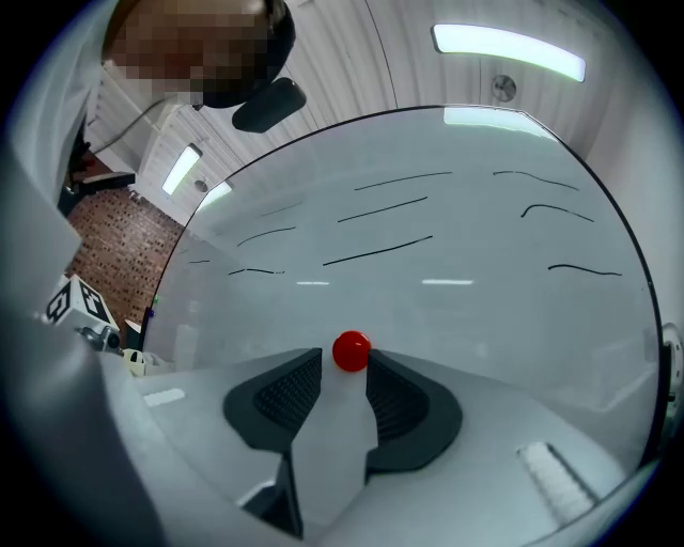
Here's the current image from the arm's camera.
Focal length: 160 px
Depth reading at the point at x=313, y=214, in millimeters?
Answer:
I'd estimate 237 mm.
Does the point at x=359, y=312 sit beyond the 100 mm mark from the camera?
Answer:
yes
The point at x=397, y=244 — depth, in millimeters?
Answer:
The point at x=397, y=244 sits about 168 mm away.
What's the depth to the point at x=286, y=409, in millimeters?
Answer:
Around 64 mm.
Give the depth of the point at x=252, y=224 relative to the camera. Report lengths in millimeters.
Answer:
Looks like 293 mm.
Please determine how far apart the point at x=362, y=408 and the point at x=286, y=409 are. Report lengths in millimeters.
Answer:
About 83 mm apart.
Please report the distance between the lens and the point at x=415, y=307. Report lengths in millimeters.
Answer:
The camera is 136 mm from the point at x=415, y=307.
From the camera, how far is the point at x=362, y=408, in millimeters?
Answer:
I'd estimate 113 mm.
